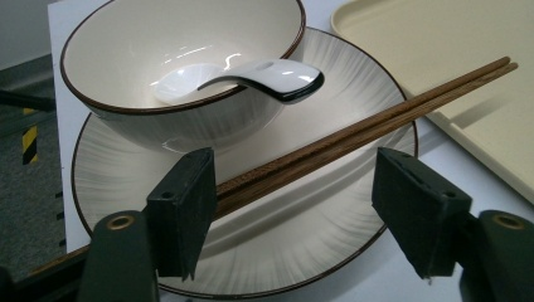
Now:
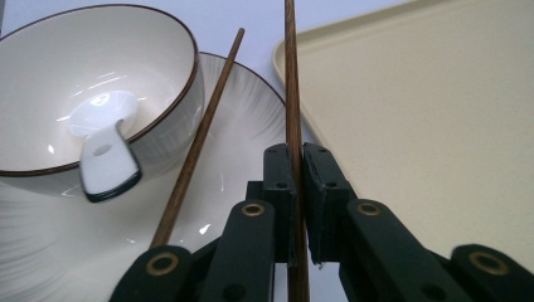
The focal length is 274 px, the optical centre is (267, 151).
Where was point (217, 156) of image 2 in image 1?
[303, 117]
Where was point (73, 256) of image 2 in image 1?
hidden
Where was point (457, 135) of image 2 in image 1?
out of view
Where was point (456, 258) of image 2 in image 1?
on the gripper
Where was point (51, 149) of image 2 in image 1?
hidden
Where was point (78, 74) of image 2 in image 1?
[160, 46]
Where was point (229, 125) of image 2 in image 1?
hidden
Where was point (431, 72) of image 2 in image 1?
[489, 22]
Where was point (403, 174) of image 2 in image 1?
[496, 112]
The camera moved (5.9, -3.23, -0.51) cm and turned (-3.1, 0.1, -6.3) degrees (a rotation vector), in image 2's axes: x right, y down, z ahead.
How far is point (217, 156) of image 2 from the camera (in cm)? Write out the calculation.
In image 1: (303, 117)
Lens distortion: small
With the camera's turn undone = (303, 117) rotated by (3.1, -0.1, 6.3) degrees = (307, 106)
Shift in x = 307 - 217 = 90 px
Pixels from centre = 307 - 267 = 40 px
Depth = (focal length · move right - pixels from centre · move ahead) / shift = (274 · 5.9 - 40 · (-0.51)) / 90 = (1616.6 - (-20.4)) / 90 = 1637 / 90 = 18.2 cm
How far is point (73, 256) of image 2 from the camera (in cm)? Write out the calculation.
In image 1: hidden, so can't triangulate
Estimated depth ≈ 15.0 cm
